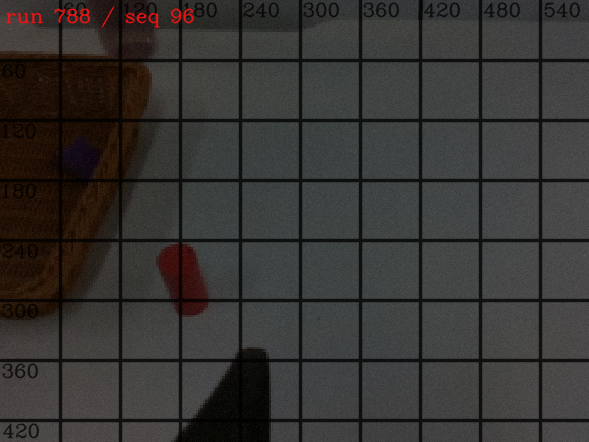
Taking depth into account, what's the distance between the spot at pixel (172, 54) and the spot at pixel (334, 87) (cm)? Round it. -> 17
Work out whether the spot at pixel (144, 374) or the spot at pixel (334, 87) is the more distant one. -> spot at pixel (334, 87)
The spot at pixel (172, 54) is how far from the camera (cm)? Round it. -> 57
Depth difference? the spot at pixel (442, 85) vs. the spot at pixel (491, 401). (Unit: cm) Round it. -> 19
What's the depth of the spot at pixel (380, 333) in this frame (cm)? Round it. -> 36
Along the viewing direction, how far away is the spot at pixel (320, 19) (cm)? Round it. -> 62
